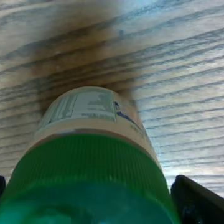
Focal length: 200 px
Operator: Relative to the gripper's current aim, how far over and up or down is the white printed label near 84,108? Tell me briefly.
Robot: About 0.0 cm to the right and 3.2 cm up.
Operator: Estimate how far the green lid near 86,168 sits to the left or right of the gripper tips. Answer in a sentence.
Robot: I'd say 0.1 cm to the right.
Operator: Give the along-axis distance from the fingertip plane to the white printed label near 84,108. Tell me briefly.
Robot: 1.7 cm ahead.
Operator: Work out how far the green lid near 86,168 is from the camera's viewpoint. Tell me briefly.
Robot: Roughly 6.1 cm.
